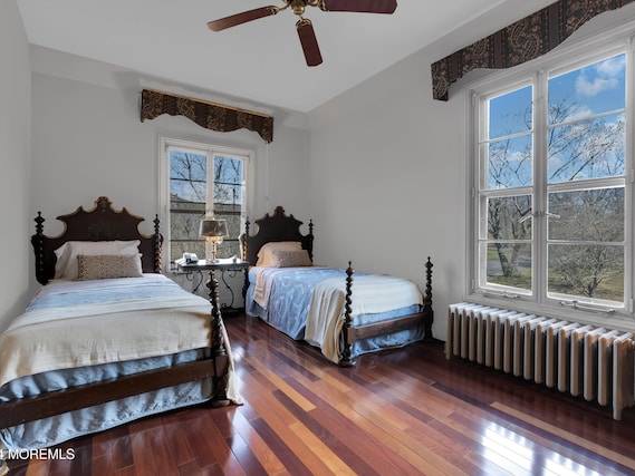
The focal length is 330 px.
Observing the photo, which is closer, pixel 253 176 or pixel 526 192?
pixel 526 192

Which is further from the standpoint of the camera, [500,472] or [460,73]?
[460,73]

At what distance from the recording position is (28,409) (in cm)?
165

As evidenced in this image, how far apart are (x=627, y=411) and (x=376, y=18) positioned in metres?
3.48

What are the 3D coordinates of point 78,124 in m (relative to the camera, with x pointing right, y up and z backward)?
(-2.74, 1.31, -3.83)

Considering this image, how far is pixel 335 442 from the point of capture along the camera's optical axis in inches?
70.5

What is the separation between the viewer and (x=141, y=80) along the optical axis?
4082 mm

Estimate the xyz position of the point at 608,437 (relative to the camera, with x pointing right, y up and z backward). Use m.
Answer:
(1.61, -1.10, -1.81)

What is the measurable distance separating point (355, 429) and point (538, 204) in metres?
2.27

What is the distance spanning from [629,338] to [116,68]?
5.40 metres

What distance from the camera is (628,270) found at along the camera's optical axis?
224 cm

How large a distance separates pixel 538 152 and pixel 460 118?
815 mm

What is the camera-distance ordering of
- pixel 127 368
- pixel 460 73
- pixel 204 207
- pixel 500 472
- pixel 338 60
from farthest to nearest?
pixel 204 207 → pixel 338 60 → pixel 460 73 → pixel 127 368 → pixel 500 472

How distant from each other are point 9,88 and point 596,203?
456 centimetres

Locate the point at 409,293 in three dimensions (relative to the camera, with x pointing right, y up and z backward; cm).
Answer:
(92, -56, -333)

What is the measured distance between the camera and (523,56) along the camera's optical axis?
258 centimetres

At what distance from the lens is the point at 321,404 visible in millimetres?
2191

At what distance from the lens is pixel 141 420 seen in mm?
2006

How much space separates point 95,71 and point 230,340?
11.3 ft

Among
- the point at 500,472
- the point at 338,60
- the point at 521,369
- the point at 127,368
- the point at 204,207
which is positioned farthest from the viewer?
the point at 204,207

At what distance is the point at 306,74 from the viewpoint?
410cm

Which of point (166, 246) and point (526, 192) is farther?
point (166, 246)

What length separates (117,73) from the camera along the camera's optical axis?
3.95m
